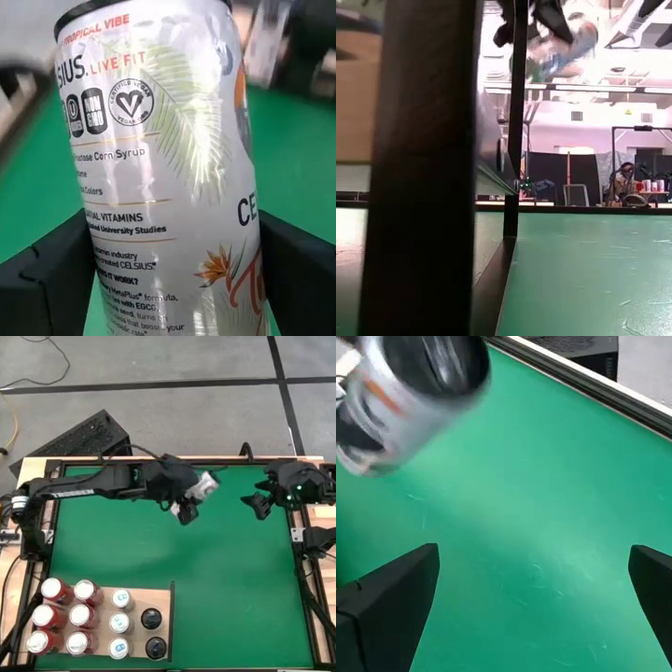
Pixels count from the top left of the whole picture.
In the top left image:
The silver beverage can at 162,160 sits 4 cm from the gripper's fingertips.
